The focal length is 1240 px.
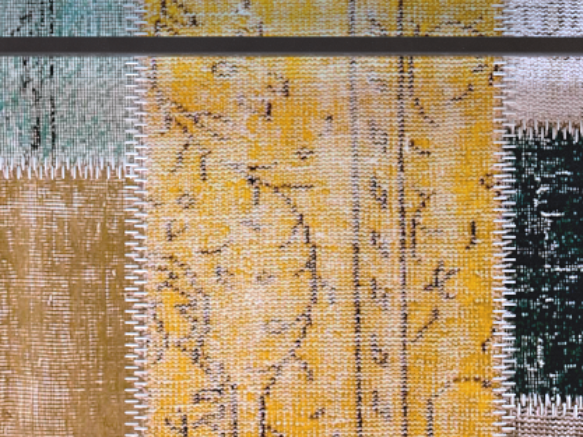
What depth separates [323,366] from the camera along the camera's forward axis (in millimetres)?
1025

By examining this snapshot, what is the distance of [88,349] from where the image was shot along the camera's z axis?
1.00m

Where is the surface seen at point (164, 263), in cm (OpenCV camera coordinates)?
(-10, 4, 102)

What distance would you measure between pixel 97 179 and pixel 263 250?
0.15 m

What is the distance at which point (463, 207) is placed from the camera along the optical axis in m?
1.05

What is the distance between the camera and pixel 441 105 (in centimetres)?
105

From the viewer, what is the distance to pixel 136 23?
1.02 m

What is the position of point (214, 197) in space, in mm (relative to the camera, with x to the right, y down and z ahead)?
(-63, -17, 1023)

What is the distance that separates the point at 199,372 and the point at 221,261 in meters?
0.09

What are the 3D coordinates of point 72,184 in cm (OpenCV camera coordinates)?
(-18, -3, 101)

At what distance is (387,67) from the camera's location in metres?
1.05

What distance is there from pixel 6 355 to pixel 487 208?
41cm

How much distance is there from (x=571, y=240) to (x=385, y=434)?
22cm

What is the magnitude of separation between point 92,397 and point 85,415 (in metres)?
0.02

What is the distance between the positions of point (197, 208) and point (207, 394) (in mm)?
153

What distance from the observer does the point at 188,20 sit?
103 centimetres

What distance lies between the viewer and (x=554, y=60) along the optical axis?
107 centimetres

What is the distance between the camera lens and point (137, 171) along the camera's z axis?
1016mm
